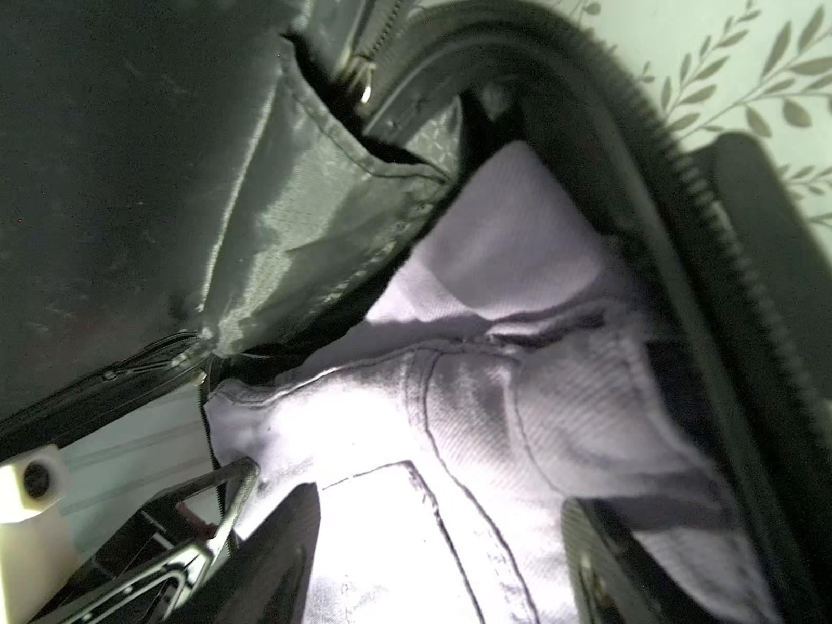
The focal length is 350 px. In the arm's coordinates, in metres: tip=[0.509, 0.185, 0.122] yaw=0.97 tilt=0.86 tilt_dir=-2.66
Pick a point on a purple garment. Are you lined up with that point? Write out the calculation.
Purple garment: at (482, 406)
Spot straight below the gripper: (482, 474)
Gap right in the image: about -0.001 m
Gap up in the image: about 0.020 m
Image right, in the arm's axes = (cos(yaw), sin(yaw)) = (cos(0.97), sin(0.97)) = (0.565, 0.825)
Image up, in the arm's axes = (-sin(yaw), cos(yaw)) = (-0.825, 0.565)
Move = gap right * image right + gap up * image up = -0.001 * (0.565, 0.825) + 0.020 * (-0.825, 0.565) = (-0.017, 0.010) m
Target = tip + move = (0.509, 0.185) + (-0.017, 0.010) = (0.492, 0.195) m
Distance to move = sqrt((-0.017)^2 + 0.010^2) = 0.01972 m
Lined up (within 0.02 m)? 0.01972 < 0.02, so yes
